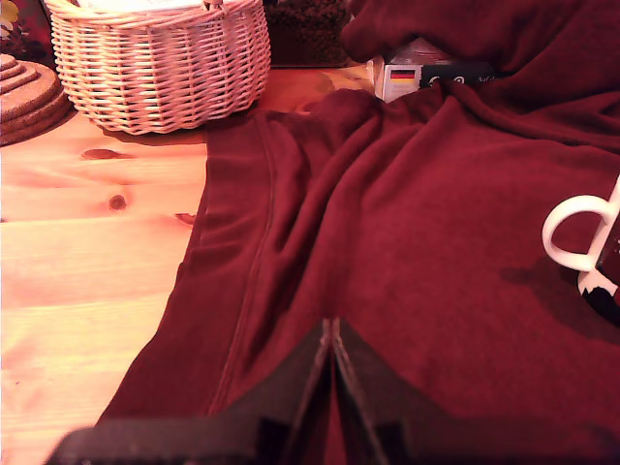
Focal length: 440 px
In this image, the depth of the spot at pixel (346, 416) is roughly 99 mm.
The vector from the spot at pixel (196, 61) to the spot at pixel (145, 23) has a length of 52 mm.
The estimated depth of the spot at pixel (276, 412) from the camera is 78 mm.
Measured from the camera, the farther of the spot at pixel (316, 244) and the spot at pixel (196, 61) is the spot at pixel (196, 61).
In this image, the depth of the spot at pixel (145, 23) is roughly 363 mm.
In this image, the depth of the spot at pixel (246, 307) is roughly 265 mm.
